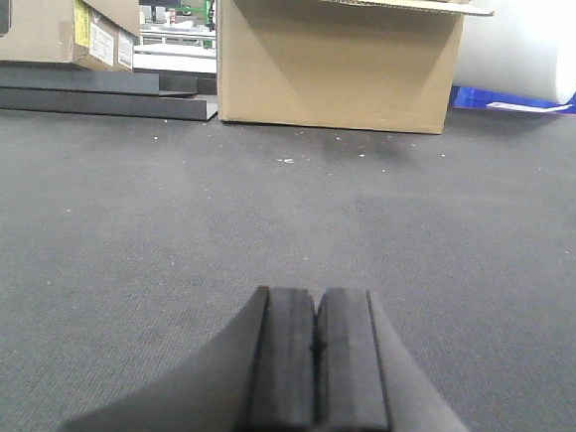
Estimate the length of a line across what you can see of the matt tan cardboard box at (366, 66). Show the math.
Actual size ≈ 43.9 cm
Edges: (218, 66), (454, 66)
Apparent size = 454 − 218 = 236 px
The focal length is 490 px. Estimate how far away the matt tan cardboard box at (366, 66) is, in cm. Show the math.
Distance = focal length × actual size / apparent size = 490 × 43.9 / 236 = 91.1 cm
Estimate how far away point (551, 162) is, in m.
0.83
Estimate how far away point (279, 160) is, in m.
0.73
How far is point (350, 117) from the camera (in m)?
0.95
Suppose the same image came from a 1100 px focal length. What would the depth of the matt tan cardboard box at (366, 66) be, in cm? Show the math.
Distance = focal length × actual size / apparent size = 1100 × 43.9 / 236 = 204.6 cm
